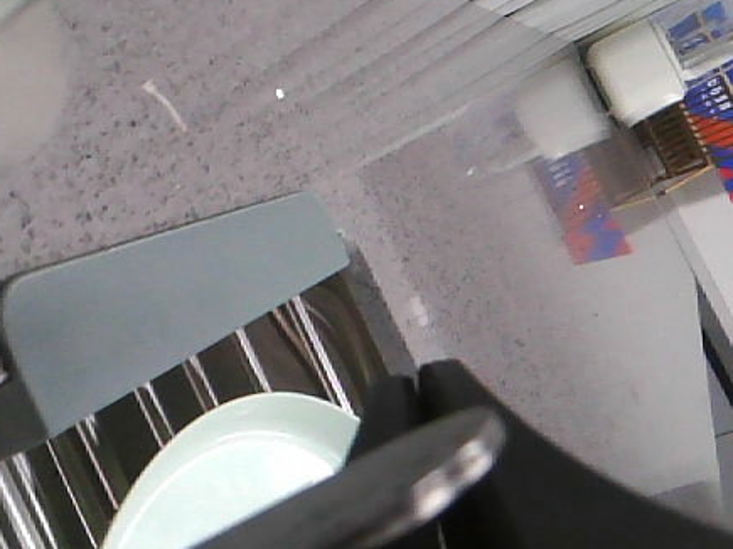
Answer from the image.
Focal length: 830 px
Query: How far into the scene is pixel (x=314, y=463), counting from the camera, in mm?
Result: The depth is 335 mm.
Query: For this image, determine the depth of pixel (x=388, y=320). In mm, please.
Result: 378 mm from the camera.
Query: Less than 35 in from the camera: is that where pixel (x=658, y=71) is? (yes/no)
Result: No
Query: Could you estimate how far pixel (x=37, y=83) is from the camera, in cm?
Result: Depth: 22.6 cm.
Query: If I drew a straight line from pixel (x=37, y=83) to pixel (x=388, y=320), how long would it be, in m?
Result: About 0.197 m.
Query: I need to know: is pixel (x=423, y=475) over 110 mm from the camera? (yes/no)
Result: No
